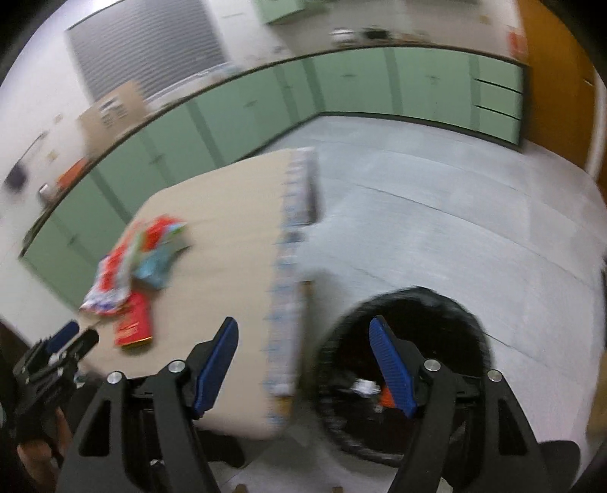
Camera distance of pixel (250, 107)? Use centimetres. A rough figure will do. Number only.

170

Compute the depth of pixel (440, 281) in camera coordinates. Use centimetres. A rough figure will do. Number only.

75

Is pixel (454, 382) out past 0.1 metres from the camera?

no

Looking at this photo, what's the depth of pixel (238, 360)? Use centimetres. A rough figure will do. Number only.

22

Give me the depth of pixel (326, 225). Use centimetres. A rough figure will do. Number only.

110

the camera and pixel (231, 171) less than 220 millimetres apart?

no

